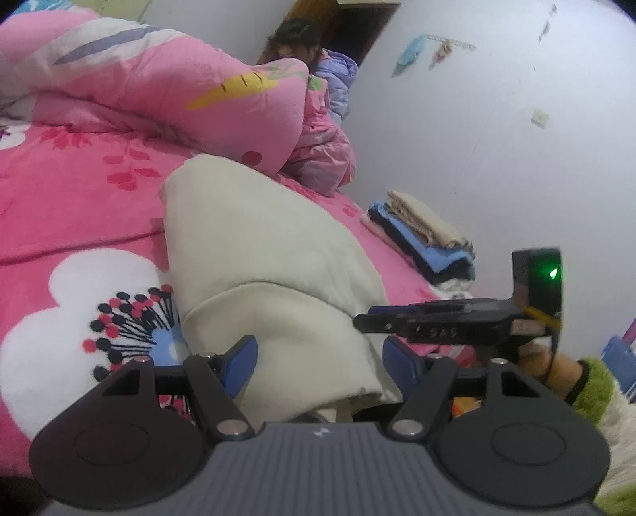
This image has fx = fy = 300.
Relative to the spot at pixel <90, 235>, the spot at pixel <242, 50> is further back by 1739 millimetres.
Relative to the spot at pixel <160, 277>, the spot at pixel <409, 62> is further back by 1378 millimetres.
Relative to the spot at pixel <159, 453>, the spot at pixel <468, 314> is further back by 170 millimetres.
